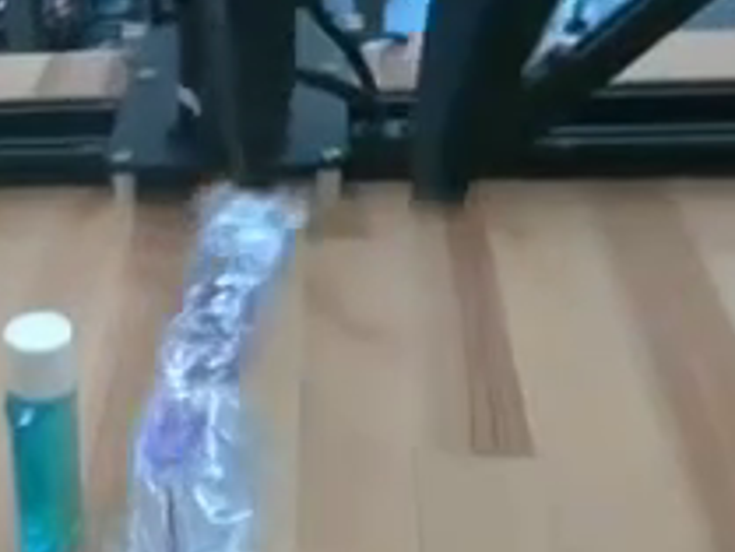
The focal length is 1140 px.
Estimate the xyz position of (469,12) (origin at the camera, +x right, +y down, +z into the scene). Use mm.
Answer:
(11, -32, 151)

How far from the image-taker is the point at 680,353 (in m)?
0.506

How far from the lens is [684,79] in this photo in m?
0.678

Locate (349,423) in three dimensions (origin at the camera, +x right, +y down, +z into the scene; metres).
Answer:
(-0.008, 0.058, 0.457)

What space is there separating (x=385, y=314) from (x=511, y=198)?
0.401ft

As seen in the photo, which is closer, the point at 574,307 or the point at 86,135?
the point at 574,307

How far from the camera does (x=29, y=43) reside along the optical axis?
186.7cm

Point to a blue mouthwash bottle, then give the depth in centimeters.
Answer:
(40, 437), 35.7 centimeters

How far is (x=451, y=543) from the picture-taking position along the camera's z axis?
406mm

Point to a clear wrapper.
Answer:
(212, 384)

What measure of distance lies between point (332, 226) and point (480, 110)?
1.431ft

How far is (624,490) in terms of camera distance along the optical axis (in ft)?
1.424

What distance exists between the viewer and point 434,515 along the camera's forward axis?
1.370ft

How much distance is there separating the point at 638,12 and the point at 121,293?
273 mm

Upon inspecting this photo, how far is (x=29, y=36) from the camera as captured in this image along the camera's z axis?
185.8cm

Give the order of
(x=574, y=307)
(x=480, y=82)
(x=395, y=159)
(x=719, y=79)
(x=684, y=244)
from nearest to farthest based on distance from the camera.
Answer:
(x=480, y=82)
(x=574, y=307)
(x=684, y=244)
(x=395, y=159)
(x=719, y=79)

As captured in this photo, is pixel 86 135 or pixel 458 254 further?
pixel 86 135

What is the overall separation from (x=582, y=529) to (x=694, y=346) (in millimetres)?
123

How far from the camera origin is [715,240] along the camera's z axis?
22.77 inches
